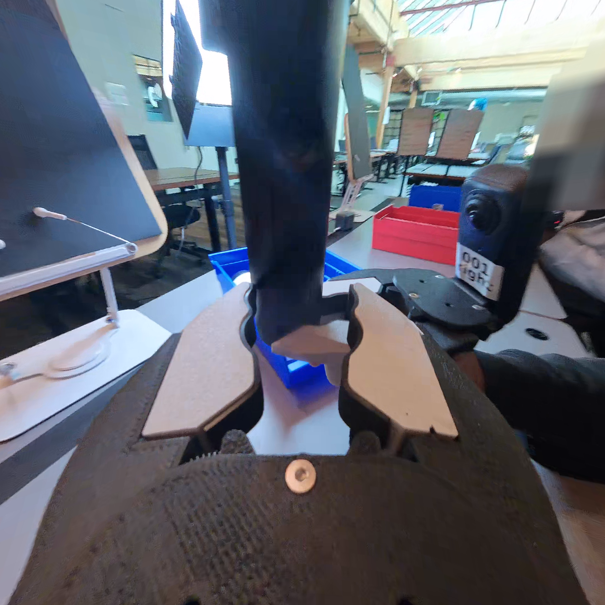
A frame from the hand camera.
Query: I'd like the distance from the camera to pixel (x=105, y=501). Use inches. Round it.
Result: I'd estimate 2in.
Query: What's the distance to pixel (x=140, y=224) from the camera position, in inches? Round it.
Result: It's about 15in away.
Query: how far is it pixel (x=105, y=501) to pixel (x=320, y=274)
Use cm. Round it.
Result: I'd say 12cm.
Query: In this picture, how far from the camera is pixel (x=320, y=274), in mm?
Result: 141mm.
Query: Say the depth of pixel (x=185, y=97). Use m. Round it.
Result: It's roughly 0.41m from the lens.
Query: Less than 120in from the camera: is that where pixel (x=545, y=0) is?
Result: no
